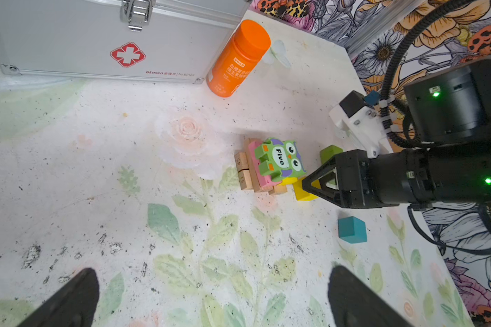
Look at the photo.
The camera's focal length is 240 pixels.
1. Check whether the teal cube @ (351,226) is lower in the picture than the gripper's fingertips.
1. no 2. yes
1
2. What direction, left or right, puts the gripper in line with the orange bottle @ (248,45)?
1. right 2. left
1
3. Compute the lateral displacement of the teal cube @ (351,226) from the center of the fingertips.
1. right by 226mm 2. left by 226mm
1
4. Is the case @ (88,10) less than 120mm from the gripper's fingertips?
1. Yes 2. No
2
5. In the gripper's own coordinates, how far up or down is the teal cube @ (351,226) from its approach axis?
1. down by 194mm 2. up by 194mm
1
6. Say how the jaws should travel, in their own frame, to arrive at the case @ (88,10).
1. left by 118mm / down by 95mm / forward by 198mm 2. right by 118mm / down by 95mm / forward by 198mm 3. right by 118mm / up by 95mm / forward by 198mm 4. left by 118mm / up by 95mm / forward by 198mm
4
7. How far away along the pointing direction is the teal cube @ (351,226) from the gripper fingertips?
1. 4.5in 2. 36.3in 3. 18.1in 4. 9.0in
4
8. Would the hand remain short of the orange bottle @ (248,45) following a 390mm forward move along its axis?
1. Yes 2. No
2
